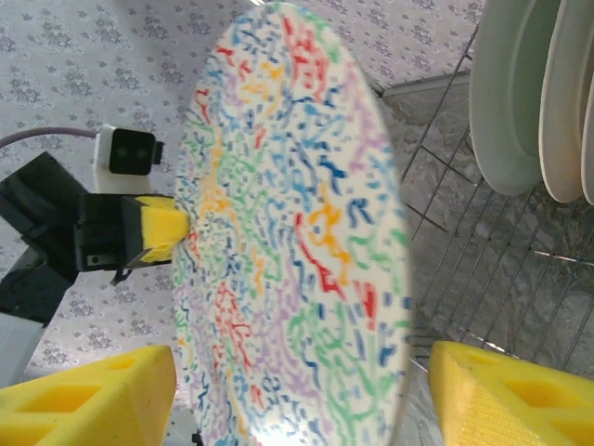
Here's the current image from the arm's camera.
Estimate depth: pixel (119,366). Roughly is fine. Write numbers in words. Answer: Three inches.
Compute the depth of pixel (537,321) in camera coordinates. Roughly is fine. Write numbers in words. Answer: Fifteen inches.
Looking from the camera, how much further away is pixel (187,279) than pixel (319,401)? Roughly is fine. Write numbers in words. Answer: Six inches.
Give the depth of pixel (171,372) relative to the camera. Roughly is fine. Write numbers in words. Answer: Four inches.
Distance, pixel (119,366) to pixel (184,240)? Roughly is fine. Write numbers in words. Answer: Nine inches.
